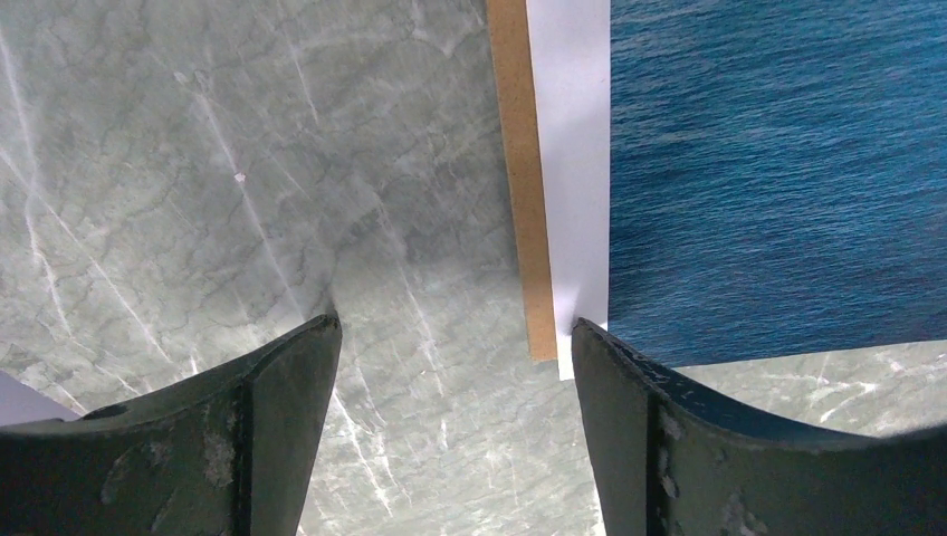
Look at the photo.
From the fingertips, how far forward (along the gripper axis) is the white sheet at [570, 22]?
About 2.4 cm.

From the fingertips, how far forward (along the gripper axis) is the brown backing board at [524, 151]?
About 1.7 cm.

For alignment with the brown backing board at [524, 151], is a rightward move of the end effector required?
Yes.

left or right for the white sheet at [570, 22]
Right.

